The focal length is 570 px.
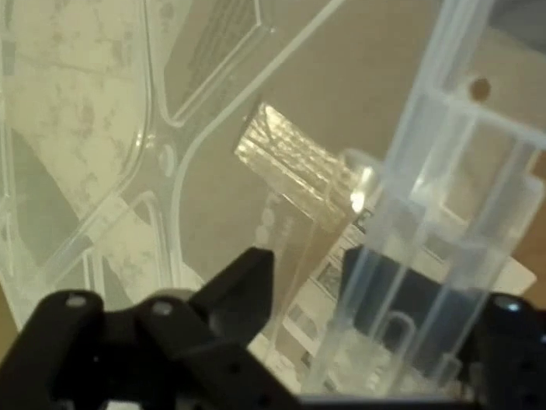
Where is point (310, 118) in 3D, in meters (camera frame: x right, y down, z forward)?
(0.025, -0.061, 0.409)

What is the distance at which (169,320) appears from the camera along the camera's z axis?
0.116m

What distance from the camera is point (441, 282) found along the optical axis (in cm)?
14.0

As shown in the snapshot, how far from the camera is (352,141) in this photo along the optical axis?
15.27 inches

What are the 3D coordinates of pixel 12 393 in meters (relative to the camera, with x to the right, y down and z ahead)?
(-0.043, 0.031, 0.091)

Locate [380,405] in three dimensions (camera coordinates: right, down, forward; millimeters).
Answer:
(18, 33, 98)

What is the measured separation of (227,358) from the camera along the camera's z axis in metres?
0.097

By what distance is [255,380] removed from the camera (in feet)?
0.303

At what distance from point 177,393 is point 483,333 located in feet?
0.206

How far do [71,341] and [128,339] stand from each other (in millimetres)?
14

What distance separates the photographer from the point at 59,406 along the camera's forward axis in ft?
0.300

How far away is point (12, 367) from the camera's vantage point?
0.317ft

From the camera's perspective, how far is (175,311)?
4.71 inches

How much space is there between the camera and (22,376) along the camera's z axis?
9.5 cm

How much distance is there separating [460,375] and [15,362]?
9.9cm

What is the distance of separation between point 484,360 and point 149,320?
6.3 centimetres

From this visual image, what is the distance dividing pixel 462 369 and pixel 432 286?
2.0cm

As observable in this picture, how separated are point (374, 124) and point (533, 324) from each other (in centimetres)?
26.4
